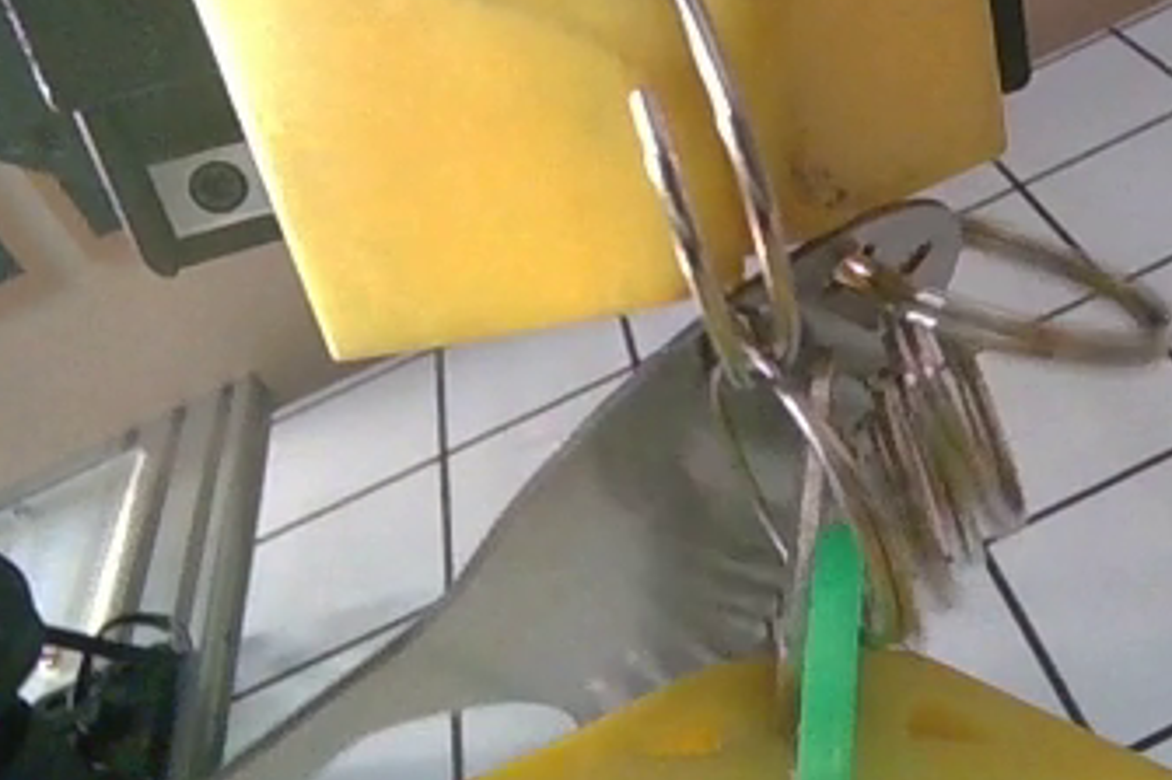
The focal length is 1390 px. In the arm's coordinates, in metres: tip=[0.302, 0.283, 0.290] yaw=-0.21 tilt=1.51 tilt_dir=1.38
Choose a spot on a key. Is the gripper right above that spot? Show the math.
Key: pixel (834, 655)
Going straight down, the gripper lands at: (816, 741)
Offset right in the picture ≈ 0.007 m
Offset up in the picture ≈ -0.009 m, after correcting for the viewing angle (in raw pixels, the point is above the landing spot)
Picture right, in the arm's axes = (cos(yaw), sin(yaw)) = (cos(-0.21), sin(-0.21)) = (0.978, -0.208)
Picture up, in the arm's axes = (-sin(yaw), cos(yaw)) = (0.208, 0.978)
Move = offset right · picture right + offset up · picture up = 0.007 · (0.978, -0.208) + (-0.009) · (0.208, 0.978) = (0.005, -0.010) m
New position = tip + move = (0.302, 0.283) + (0.005, -0.010) = (0.307, 0.273) m
Length of the move = √(0.005² + (-0.010)²) = 0.011 m
Lined up (within 0.02 m)? 0.011 < 0.02, so yes
